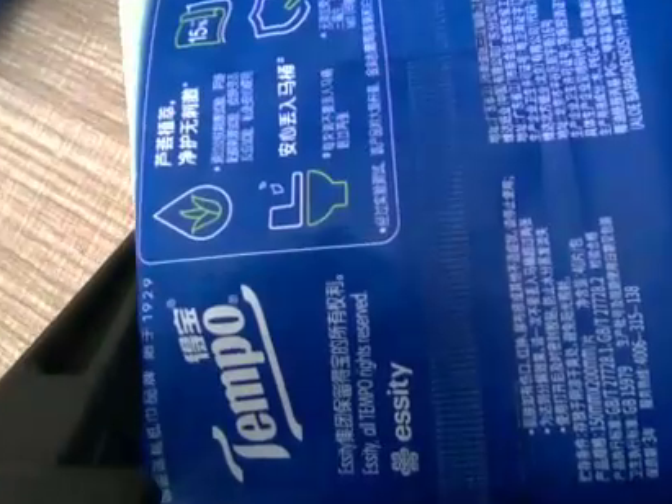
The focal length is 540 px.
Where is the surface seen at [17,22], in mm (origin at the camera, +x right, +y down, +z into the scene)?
(-100, -73, 172)

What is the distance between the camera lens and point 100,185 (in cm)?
15.7

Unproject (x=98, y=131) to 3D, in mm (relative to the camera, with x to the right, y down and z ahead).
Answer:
(-69, -35, 160)

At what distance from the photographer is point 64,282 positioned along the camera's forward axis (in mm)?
157

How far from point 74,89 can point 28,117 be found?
0.056 feet

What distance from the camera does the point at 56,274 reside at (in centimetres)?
15.8

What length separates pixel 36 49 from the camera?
16.9cm

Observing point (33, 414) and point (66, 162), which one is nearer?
point (33, 414)

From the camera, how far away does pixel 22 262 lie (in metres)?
0.162

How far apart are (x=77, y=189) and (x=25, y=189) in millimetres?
18

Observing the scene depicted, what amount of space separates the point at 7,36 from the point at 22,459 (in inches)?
6.09

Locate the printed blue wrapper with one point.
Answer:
(439,220)

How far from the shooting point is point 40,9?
0.558 feet

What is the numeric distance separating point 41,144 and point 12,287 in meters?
0.043

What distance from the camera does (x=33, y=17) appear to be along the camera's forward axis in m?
0.170

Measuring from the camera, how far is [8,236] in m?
0.164
